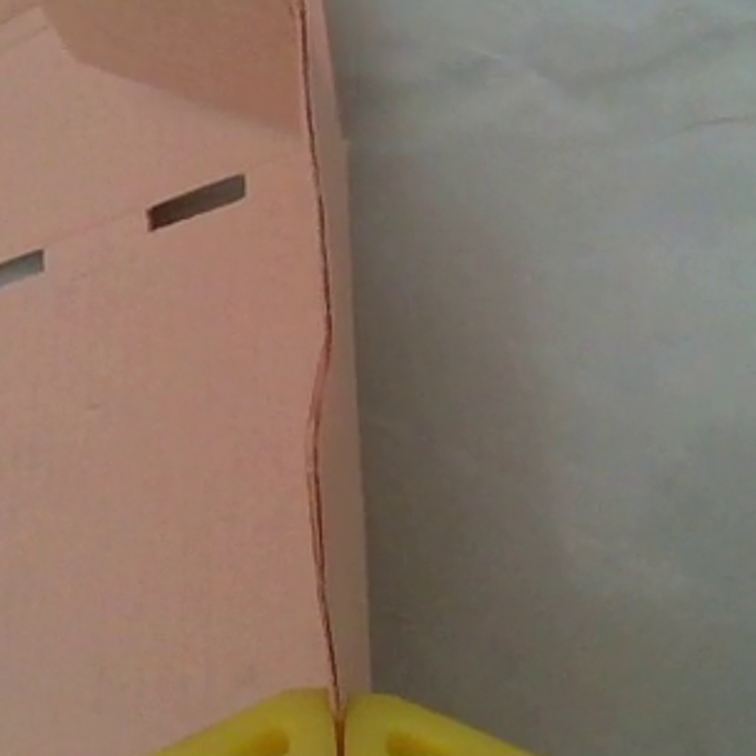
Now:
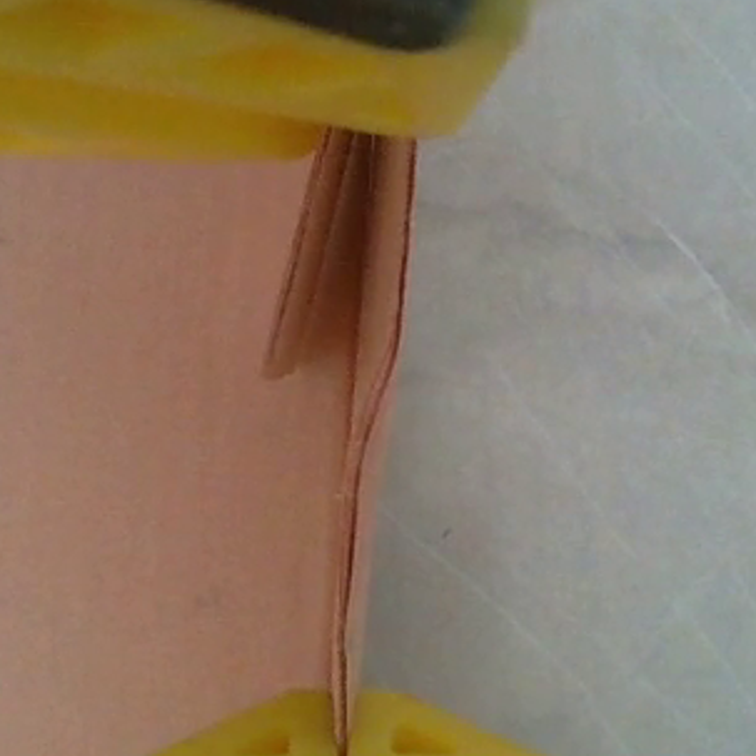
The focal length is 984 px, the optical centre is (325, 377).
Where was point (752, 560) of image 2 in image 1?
[641, 319]
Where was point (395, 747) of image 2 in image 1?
on the gripper
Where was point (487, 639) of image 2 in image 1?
[422, 470]
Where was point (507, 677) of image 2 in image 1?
[448, 497]
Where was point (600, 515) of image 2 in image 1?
[490, 328]
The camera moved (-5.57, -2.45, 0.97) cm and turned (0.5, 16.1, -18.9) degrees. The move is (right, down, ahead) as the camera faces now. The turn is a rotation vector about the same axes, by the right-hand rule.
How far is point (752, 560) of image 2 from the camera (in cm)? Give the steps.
In image 1: (641, 319)
Lens distortion: small
Corrected for the turn = (641, 319) rotated by (-0.5, -16.1, 18.9) degrees = (359, 386)
Disparity in x = 359 - 752 = -393 px
Pixels from centre = 359 - 325 = 34 px
Depth = (focal length * move right - pixels from centre * move ahead) / disparity = (984 * (-5.57) - 34 * 0.97) / (-393) = (-5480.88 - 32.98) / (-393) = -5513.86 / (-393) = 14.0 cm
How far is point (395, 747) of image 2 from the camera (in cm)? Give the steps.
In image 1: it moves with the camera, so can't triangulate
Depth by eye: about 8.0 cm
